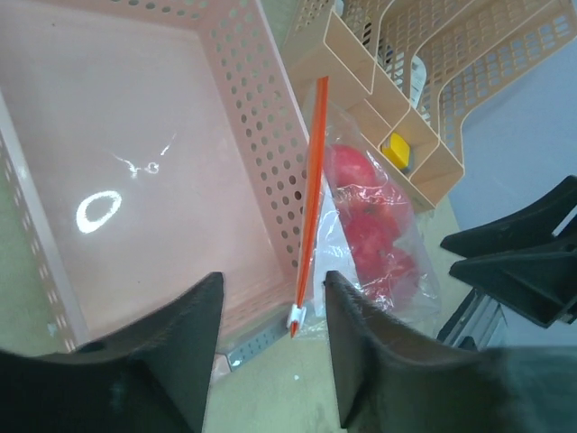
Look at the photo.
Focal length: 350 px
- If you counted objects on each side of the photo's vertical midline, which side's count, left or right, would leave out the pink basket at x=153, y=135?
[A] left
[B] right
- [B]
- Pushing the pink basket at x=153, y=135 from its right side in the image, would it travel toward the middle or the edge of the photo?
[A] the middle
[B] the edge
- [B]
